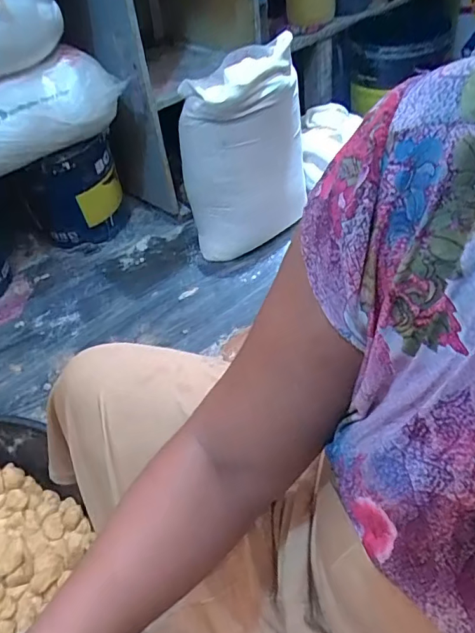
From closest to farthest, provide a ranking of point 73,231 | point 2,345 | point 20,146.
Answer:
point 20,146 < point 2,345 < point 73,231

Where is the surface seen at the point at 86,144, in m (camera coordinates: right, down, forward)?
(-0.351, -0.401, 1.130)

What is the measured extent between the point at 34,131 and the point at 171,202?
42.0 cm

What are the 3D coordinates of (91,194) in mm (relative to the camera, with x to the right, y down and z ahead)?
(-376, -314, 1251)

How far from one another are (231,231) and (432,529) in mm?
1050

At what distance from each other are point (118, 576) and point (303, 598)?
0.587 ft

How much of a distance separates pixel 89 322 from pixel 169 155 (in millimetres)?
461

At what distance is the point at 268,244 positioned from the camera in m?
1.302

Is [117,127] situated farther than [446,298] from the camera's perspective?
Yes

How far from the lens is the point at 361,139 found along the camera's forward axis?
0.826 feet

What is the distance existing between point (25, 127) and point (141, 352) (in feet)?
2.415

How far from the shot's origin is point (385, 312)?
249 millimetres

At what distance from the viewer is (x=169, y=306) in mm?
1210

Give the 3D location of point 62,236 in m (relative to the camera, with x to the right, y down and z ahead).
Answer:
(-0.503, -0.230, 1.394)

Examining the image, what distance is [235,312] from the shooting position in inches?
46.82

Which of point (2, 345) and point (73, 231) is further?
point (73, 231)

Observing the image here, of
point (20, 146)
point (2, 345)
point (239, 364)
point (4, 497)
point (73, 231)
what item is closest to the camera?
point (239, 364)

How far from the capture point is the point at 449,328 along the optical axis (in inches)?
9.04

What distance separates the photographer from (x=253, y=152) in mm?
1096

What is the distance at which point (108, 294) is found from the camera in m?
1.267

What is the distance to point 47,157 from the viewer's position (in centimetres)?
110.5

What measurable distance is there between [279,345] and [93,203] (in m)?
1.106

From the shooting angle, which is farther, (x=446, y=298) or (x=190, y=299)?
(x=190, y=299)
